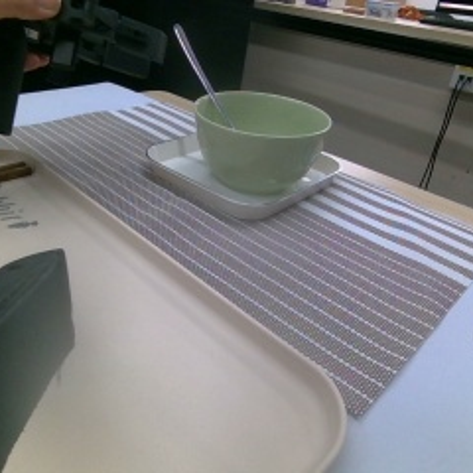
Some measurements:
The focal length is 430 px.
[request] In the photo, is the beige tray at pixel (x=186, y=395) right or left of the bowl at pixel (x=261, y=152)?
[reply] Left.
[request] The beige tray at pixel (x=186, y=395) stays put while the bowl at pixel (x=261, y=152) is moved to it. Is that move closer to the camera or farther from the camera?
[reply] Closer.
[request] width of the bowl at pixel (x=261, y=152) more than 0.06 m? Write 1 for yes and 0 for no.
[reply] 1
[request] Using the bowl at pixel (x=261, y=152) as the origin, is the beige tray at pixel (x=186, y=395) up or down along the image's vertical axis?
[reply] Down.
